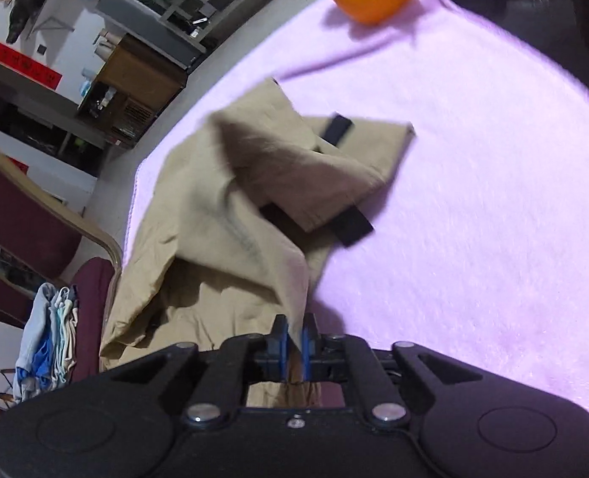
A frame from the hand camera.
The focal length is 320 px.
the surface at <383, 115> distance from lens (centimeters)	25
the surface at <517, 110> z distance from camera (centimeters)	17
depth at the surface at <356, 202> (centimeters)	24
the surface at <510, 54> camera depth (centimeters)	18
